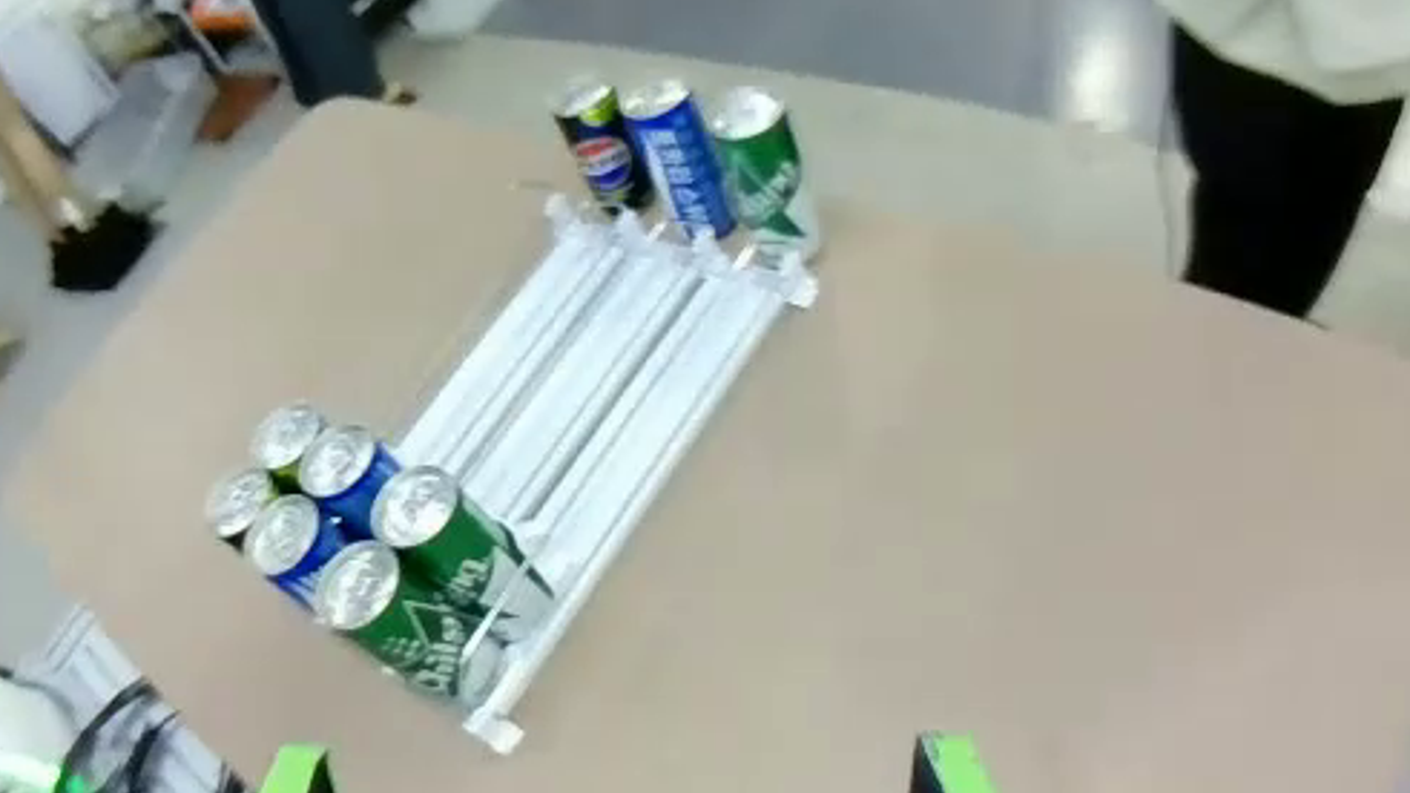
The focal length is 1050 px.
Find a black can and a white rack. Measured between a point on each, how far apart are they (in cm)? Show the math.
Black can: pixel (584, 113), depth ≈ 75.3 cm
White rack: pixel (578, 400), depth ≈ 74.1 cm
Offset across the image ≈ 21.5 cm
Depth offset = 75.3 - 74.1 = 1.2 cm
Total distance = sqrt(offset across the image^2 + depth offset^2) = sqrt(21.5^2 + 1.2^2) = 21.5 cm
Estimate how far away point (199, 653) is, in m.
0.745
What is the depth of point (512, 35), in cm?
283.5
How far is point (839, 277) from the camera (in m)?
0.725
